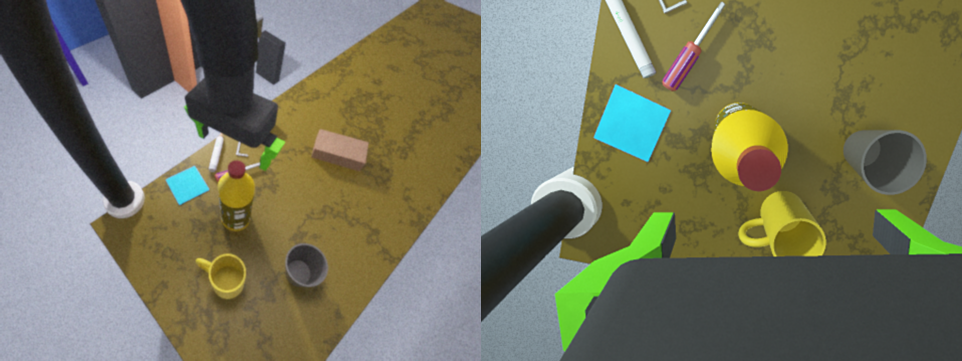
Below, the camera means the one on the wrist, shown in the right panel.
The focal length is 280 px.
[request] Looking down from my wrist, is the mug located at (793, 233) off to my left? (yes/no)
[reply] No
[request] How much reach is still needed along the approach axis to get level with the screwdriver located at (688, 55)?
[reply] 0.249 metres
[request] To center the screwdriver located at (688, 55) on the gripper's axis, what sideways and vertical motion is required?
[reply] 0.072 metres left; 0.101 metres up
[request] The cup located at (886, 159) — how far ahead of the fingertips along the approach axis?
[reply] 0.255 metres
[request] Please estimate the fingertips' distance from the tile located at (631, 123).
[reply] 0.307 metres
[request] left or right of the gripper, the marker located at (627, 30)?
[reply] Left
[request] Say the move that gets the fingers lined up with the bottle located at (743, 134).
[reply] 0.010 metres left; 0.026 metres up
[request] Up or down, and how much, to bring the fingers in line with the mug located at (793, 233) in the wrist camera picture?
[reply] 0.151 metres down
